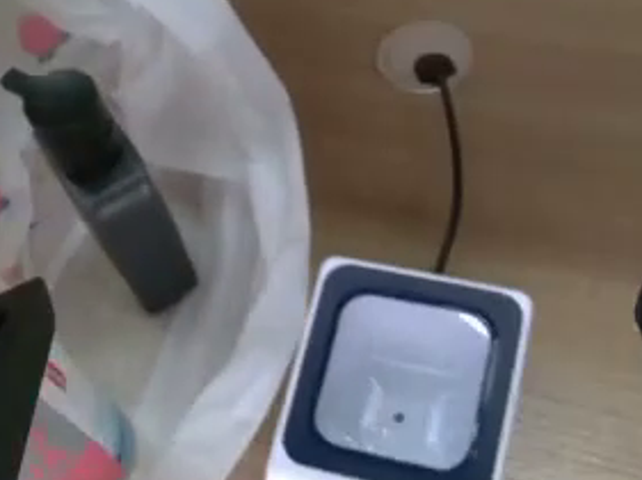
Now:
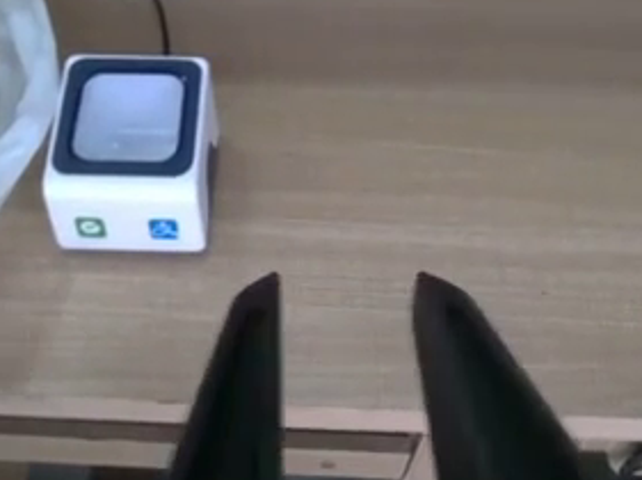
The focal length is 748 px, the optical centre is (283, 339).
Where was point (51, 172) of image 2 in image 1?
[281, 454]
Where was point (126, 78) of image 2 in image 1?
[406, 308]
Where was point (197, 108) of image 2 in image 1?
[510, 379]
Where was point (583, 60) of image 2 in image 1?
out of view
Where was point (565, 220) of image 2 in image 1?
out of view
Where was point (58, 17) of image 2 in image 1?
[309, 116]
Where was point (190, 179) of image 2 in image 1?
out of view
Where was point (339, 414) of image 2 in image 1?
out of view
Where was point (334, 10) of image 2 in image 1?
out of view
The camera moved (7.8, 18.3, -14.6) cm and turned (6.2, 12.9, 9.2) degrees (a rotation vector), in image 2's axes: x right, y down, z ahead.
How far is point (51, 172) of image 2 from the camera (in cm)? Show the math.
Match in image 1: (281, 454)
Lens distortion: small
Without the rotation = (281, 454) rotated by (-6.2, -12.9, -9.2) degrees = (134, 555)
Parallax in y = 555 - 172 = 383 px
Pixels from centre = 555 - 339 = 216 px
Depth = (focal length · move down - pixels from centre · move ahead) / parallax = (748 · 18.3 - 216 · (-14.6)) / 383 = (13688.4 - (-3153.6)) / 383 = 16842 / 383 = 44.0 cm
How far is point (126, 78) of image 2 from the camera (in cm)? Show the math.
Match in image 1: (406, 308)
Lens distortion: small
Without the rotation = (406, 308) rotated by (-6.2, -12.9, -9.2) degrees = (237, 383)
Parallax in y = 383 - 78 = 305 px
Pixels from centre = 383 - 339 = 44 px
Depth = (focal length · move down - pixels from centre · move ahead) / parallax = (748 · 18.3 - 44 · (-14.6)) / 305 = (13688.4 - (-642.4)) / 305 = 14330.8 / 305 = 47.0 cm
